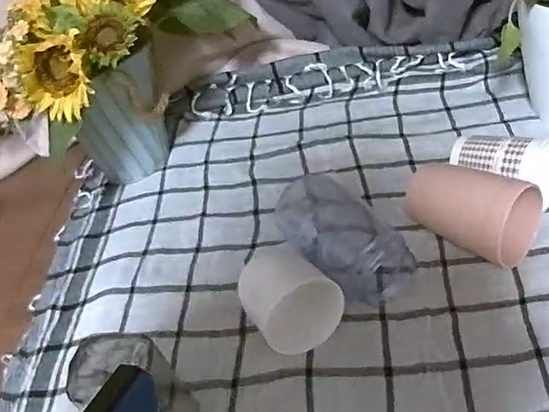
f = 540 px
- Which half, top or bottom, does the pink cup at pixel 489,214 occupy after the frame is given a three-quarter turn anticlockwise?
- Bottom.
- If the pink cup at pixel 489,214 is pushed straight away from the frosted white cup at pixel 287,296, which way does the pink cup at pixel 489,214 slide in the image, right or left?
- Right.
